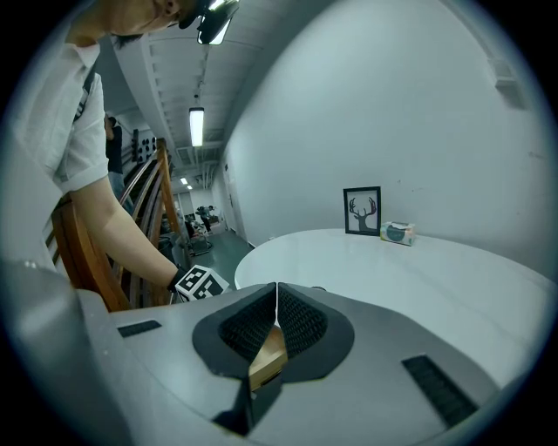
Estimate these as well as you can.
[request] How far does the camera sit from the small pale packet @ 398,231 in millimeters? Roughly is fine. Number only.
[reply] 369
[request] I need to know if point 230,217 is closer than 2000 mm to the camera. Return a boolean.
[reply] False
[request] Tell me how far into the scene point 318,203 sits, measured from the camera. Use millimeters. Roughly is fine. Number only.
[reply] 850
